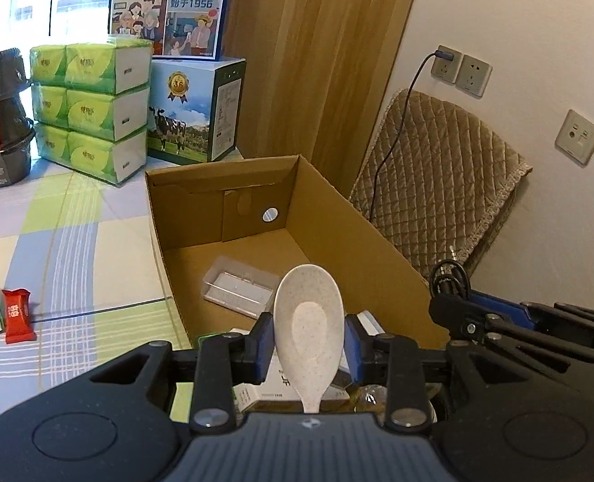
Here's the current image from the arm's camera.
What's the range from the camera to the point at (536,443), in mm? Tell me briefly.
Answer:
From where the picture was taken, the point at (536,443) is about 43 mm away.
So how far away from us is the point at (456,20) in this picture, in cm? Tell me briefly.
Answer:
The point at (456,20) has a depth from the camera of 62.9 cm.
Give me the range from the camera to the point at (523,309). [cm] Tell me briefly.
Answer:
The z-distance from the camera to the point at (523,309) is 15.3 cm.
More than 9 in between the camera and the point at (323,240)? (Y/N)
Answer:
Y
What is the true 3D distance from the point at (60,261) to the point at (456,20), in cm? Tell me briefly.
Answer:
Going straight from the point at (60,261) to the point at (456,20) covers 94.8 cm.
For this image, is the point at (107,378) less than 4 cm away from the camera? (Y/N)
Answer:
N
